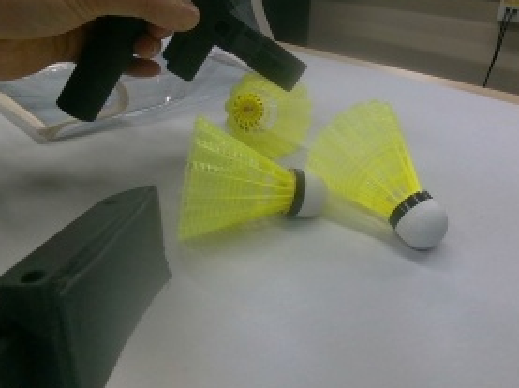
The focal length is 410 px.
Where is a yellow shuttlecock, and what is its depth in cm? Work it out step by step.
Position in the image: (360, 160)
Edges: (333, 122), (444, 234)
Size in pixels = sqrt((444 - 333)^2 + (234 - 122)^2) = 158 px
Real size: about 8.5 cm
Distance from the camera = focal length * real size / size in pixels = 410 * 8.5 / 158 = 22.1 cm
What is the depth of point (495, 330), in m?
0.169
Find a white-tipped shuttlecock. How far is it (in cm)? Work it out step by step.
Position in the image: (268, 113)
Edges: (231, 93), (306, 131)
Size in pixels = sqrt((306 - 231)^2 + (131 - 93)^2) = 84 px
Real size: about 6.2 cm
Distance from the camera = focal length * real size / size in pixels = 410 * 6.2 / 84 = 30.3 cm
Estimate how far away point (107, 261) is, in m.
0.064
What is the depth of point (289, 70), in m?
0.275
